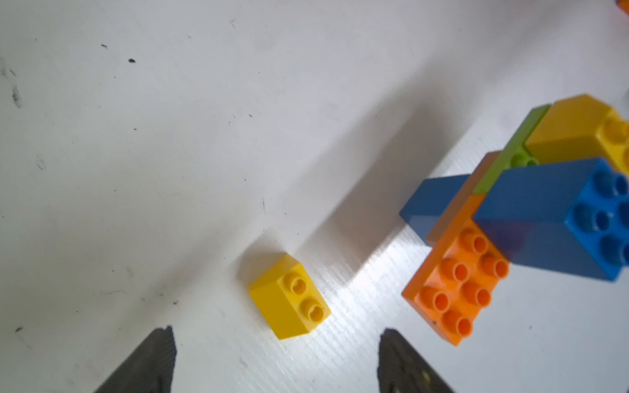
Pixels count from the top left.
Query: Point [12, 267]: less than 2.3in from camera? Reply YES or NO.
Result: NO
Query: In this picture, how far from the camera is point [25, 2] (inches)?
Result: 5.2in
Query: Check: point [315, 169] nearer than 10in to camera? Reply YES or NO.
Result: YES
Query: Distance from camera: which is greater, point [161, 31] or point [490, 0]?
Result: point [490, 0]
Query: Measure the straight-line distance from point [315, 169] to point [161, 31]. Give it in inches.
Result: 4.8in
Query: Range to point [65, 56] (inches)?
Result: 5.5in
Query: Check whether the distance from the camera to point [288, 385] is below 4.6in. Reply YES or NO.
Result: NO
